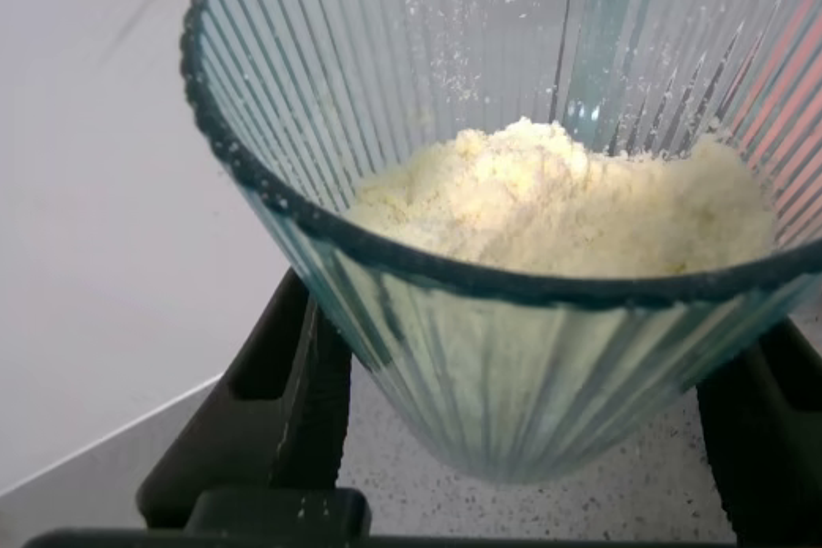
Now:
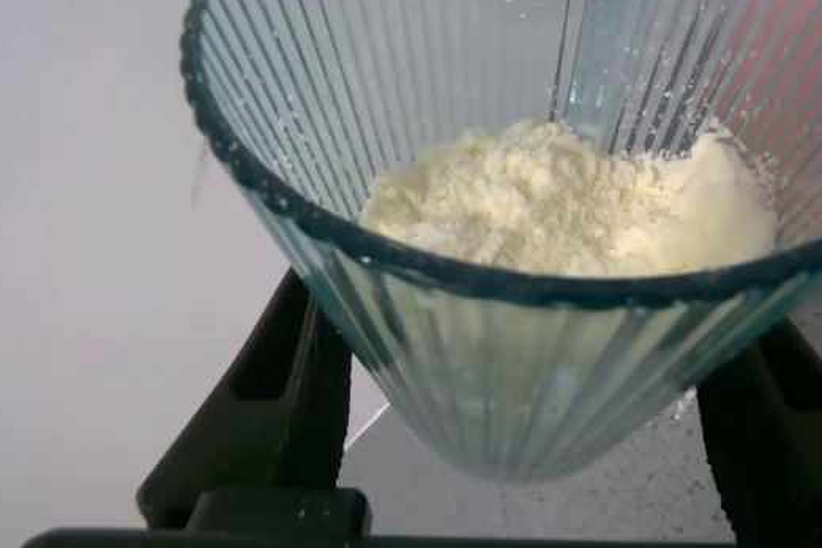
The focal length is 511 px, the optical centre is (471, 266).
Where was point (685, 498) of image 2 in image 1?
[577, 513]
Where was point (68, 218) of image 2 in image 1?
out of view
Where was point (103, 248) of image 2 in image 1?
out of view
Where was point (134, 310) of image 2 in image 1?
out of view
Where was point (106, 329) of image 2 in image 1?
out of view
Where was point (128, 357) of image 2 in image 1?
out of view
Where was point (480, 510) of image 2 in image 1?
hidden
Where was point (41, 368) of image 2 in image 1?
out of view
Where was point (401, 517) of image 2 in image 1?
hidden
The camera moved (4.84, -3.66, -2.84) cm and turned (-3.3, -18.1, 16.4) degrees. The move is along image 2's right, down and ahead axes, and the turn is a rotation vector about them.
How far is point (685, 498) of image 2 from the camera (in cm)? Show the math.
Same point in image 1: (577, 513)
Lens distortion: small
With the camera's turn undone = (577, 513) rotated by (3.3, 18.1, -16.4) degrees = (830, 442)
Parallax in x = 830 − 685 = 145 px
Pixels from centre = 830 − 471 = 359 px
Depth = (focal length × move right − pixels from centre × move ahead) / parallax = (511 × 4.84 − 359 × (-2.84)) / 145 = (2473.24 − (-1019.56)) / 145 = 3492.8 / 145 = 24.1 cm
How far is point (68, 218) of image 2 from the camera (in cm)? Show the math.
Same point in image 1: out of view, so can't triangulate
Depth by eye ≈ 29.7 cm
